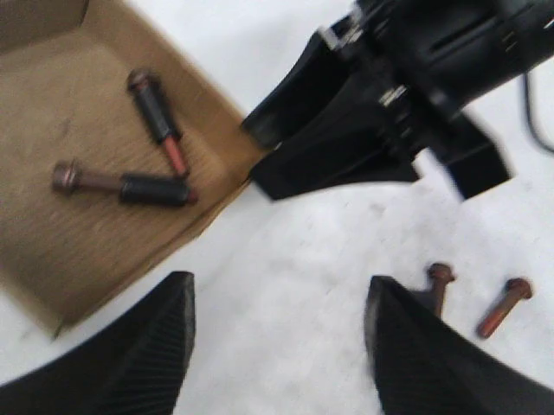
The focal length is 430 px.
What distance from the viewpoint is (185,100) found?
26.3 centimetres

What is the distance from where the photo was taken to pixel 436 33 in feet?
0.529

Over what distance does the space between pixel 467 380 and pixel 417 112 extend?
0.363 feet

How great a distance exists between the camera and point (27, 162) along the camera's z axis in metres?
0.219

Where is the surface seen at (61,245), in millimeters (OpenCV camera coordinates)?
(-105, 28, 210)

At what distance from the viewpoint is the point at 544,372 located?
0.355m

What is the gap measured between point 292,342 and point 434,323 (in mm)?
175

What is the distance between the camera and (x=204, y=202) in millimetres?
258

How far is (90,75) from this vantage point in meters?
0.259

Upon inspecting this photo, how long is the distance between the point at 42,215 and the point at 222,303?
0.336 feet

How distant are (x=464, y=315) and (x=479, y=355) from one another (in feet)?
0.946

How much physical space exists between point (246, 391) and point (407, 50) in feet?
0.602

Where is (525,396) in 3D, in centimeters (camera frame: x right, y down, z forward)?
(3.8, 3.2, 6.5)

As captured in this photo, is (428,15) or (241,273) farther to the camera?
(241,273)

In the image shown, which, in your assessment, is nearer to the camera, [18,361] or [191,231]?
[18,361]

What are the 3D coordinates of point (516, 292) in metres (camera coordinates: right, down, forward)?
(0.202, 0.088, 0.366)

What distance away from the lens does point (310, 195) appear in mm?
312

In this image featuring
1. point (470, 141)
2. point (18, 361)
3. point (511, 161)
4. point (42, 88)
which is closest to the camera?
point (470, 141)

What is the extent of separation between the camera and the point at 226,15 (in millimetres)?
358

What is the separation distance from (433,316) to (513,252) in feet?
1.214

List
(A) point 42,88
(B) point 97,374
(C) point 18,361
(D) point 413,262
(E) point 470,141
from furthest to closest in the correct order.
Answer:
(D) point 413,262
(A) point 42,88
(C) point 18,361
(E) point 470,141
(B) point 97,374

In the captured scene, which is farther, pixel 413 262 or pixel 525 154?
pixel 525 154

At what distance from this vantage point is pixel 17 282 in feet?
0.631
